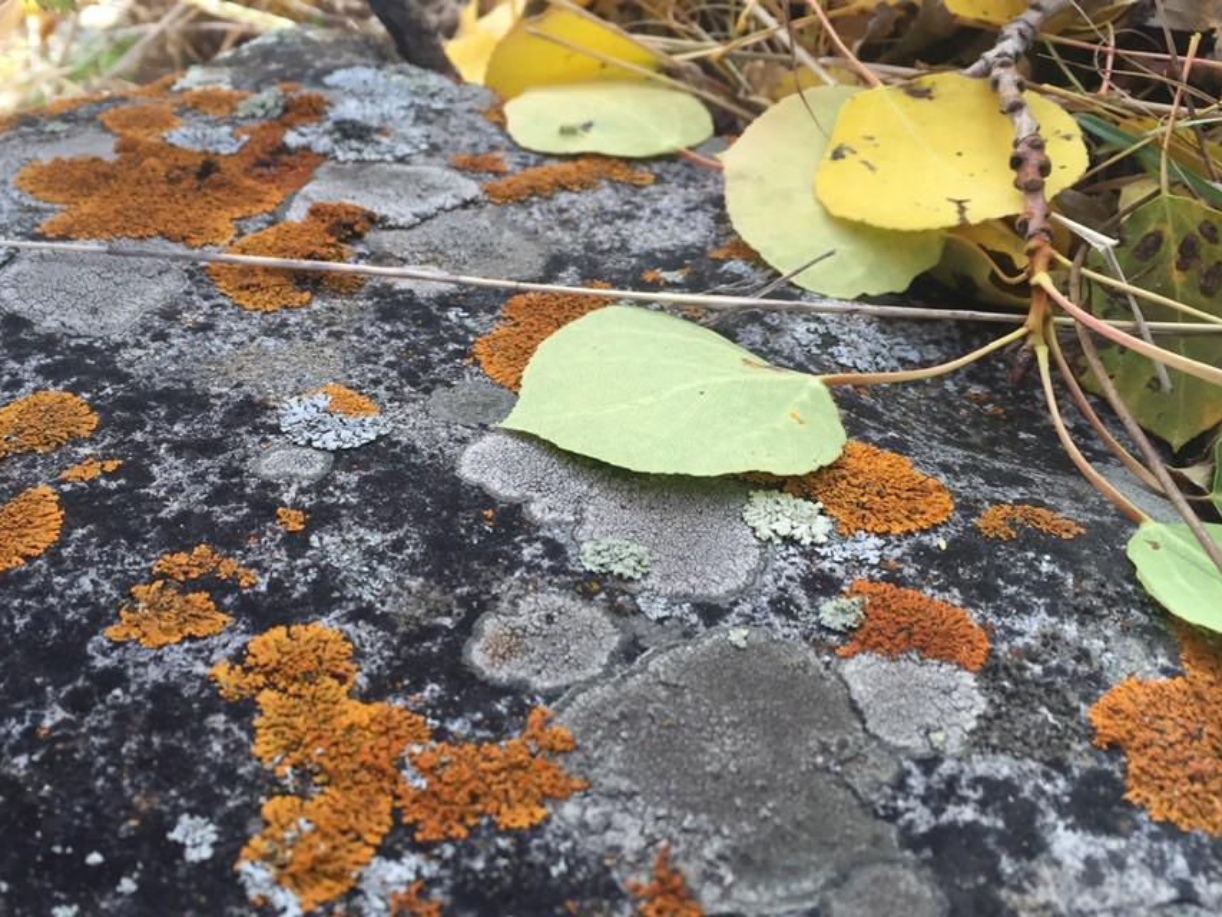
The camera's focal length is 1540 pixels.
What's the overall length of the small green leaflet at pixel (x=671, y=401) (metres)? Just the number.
0.048
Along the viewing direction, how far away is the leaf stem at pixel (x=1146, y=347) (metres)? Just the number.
0.221
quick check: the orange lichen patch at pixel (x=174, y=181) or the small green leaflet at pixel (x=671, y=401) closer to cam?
small green leaflet
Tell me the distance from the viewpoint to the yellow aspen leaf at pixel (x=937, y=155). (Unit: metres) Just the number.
0.258
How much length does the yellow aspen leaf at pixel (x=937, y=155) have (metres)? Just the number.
0.045
